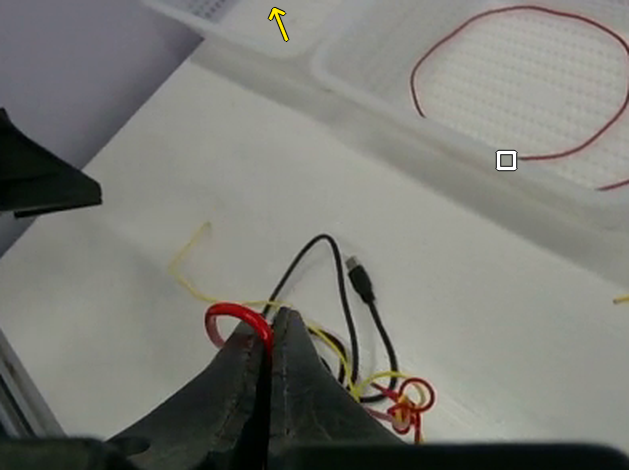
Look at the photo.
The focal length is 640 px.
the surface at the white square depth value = 474 millimeters.
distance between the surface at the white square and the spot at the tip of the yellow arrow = 503 millimeters.
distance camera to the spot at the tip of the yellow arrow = 862 millimeters.
